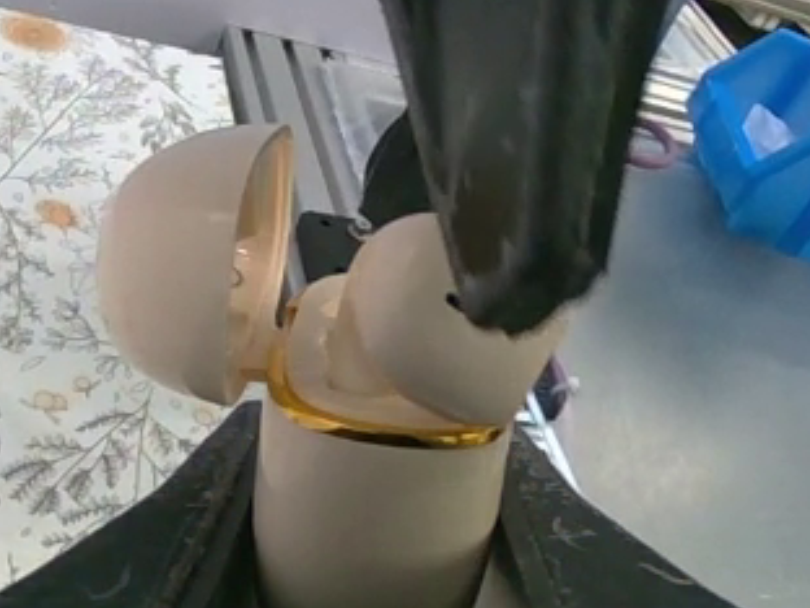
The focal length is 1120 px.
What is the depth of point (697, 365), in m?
0.688
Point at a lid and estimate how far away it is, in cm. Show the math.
Location: (193, 232)
Opposite edges: (182, 391), (201, 135)
Apparent span = √((201 − 182)² + (391 − 135)²) = 257 px
True span ≈ 2.3 cm
Depth = focal length × true span ÷ apparent span = 1120 × 2.3 ÷ 257 = 10.0 cm
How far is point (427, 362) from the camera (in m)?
0.086
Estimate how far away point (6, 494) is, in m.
0.430
